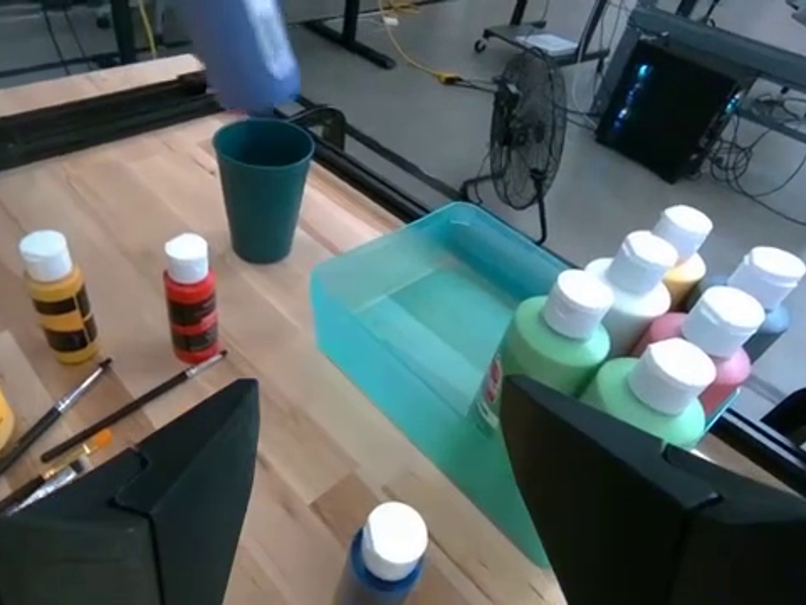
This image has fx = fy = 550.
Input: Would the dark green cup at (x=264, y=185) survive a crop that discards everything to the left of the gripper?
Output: no
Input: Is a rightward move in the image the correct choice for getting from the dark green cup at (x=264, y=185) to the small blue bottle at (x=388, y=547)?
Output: yes
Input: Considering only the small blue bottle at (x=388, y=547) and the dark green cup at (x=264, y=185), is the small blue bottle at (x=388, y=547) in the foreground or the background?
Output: the foreground
